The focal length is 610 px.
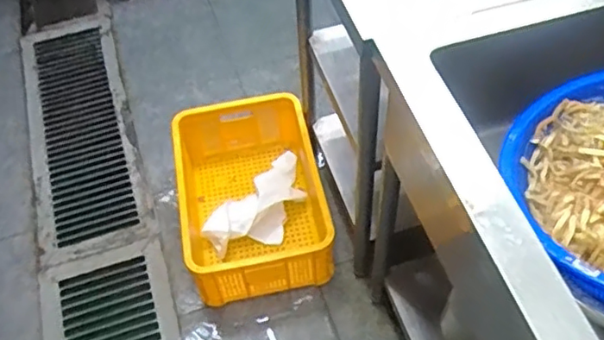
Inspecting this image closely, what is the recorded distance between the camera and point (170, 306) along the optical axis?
154.7 cm

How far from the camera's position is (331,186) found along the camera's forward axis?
5.314 ft

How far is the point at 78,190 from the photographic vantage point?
1817 millimetres

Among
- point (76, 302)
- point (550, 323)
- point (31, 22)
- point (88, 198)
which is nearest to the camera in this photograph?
point (550, 323)

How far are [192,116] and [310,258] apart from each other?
20.62 inches

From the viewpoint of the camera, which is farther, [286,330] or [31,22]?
[31,22]

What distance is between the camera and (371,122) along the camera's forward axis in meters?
1.090

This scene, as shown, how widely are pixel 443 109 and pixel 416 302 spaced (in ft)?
2.201

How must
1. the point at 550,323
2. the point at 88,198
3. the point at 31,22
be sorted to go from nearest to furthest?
the point at 550,323 → the point at 88,198 → the point at 31,22

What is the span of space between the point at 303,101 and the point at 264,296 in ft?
1.697

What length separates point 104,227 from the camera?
1.698m

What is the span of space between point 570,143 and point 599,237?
0.159 metres

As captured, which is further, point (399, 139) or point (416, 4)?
point (399, 139)

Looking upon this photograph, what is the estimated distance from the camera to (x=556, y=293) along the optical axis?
654 millimetres

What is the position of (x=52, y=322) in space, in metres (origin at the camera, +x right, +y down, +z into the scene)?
(-0.620, 0.378, 1.517)

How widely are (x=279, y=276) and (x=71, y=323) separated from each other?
1.766 feet

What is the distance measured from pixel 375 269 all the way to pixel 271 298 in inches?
12.96

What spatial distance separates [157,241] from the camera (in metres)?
1.662

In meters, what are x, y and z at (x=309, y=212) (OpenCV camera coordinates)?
(0.020, 0.118, 1.690)

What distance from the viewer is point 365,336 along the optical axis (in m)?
1.520

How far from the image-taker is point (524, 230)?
0.699m

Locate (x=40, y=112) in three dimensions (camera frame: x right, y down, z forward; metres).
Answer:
(-0.809, -0.177, 1.889)

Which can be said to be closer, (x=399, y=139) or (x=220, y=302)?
(x=399, y=139)
